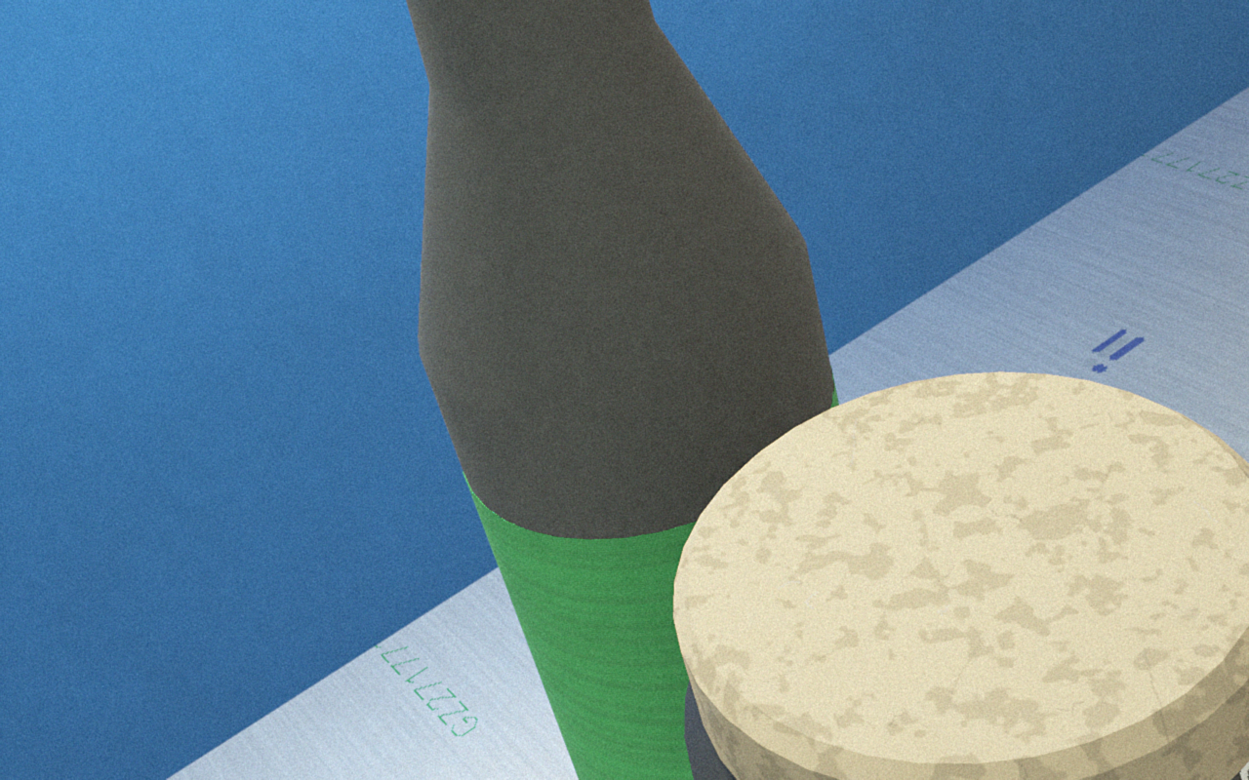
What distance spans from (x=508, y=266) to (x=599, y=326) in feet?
0.048

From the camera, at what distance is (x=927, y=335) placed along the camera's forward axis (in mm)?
457

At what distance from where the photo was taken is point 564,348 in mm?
221

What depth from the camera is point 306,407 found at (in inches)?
21.12

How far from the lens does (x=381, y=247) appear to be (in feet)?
1.739

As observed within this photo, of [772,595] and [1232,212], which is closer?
[772,595]

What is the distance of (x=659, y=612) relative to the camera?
244 millimetres

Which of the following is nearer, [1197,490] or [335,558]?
[1197,490]

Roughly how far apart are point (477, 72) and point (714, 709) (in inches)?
3.58

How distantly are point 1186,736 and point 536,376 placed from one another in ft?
0.341

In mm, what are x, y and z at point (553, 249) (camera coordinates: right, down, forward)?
(-9, -19, 217)

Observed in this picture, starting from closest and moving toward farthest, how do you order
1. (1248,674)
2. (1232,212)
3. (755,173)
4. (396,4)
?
1. (1248,674)
2. (755,173)
3. (1232,212)
4. (396,4)

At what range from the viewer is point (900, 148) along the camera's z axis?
646mm

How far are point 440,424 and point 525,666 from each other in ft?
0.634

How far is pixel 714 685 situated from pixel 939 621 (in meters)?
0.023

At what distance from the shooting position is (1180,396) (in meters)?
0.411

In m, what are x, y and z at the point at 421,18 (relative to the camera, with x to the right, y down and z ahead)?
(-0.026, -0.048, 0.213)

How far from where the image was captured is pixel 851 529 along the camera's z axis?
0.176 m

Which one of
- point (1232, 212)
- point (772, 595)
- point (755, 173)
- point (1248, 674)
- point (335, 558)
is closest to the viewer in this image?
point (1248, 674)

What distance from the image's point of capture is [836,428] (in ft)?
0.624

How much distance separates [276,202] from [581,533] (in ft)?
0.966

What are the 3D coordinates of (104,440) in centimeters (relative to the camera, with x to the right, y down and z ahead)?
(-15.8, 1.5, 50.0)
